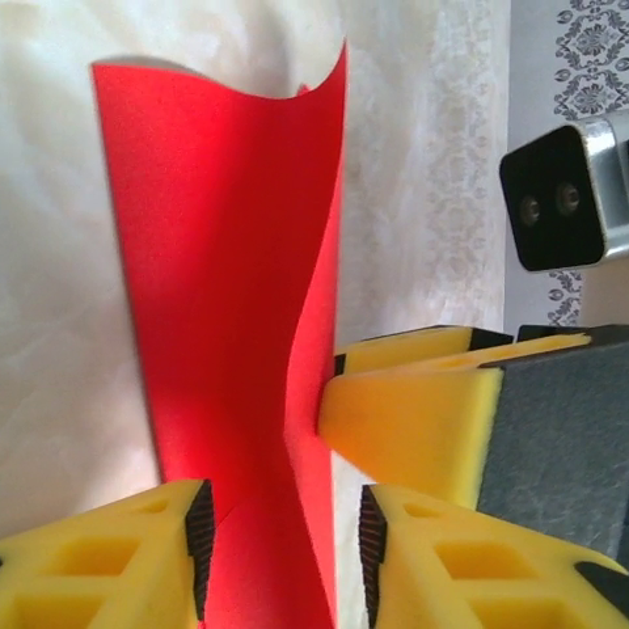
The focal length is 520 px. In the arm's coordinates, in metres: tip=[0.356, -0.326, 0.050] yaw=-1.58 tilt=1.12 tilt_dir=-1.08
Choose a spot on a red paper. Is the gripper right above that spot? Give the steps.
Red paper: pixel (226, 288)
Going straight down, the gripper lands at: (149, 477)
Offset right in the image ~ 0.016 m
Offset up in the image ~ 0.040 m
Image right, in the arm's axes = (cos(yaw), sin(yaw)) = (cos(-1.58), sin(-1.58)) = (-0.009, -1.000)
Image up, in the arm's axes = (-sin(yaw), cos(yaw)) = (1.000, -0.009)
Move = offset right * image right + offset up * image up = 0.016 * (-0.009, -1.000) + 0.040 * (1.000, -0.009) = (0.040, -0.016) m
New position = tip + move = (0.356, -0.326) + (0.040, -0.016) = (0.396, -0.342) m
Distance to move = sqrt(0.040**2 + (-0.016)**2) = 0.043 m
Lined up (within 0.02 m)? 0.043 >= 0.02, so no
